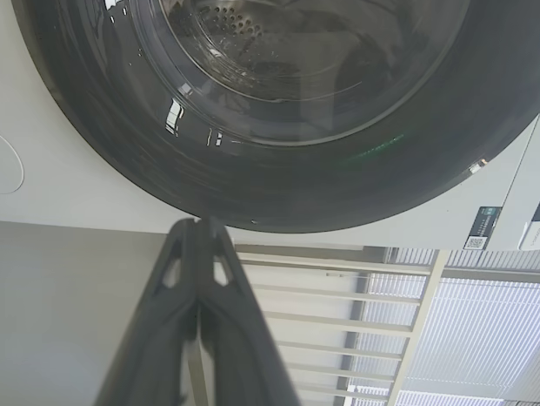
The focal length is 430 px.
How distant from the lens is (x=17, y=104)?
0.409 metres

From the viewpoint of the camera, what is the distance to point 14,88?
1.298 ft

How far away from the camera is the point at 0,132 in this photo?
43.1cm

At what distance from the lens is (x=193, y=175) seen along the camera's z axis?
0.419 m

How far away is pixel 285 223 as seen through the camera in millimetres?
438

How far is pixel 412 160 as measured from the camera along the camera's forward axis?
0.392m

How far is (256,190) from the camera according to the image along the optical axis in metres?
0.427
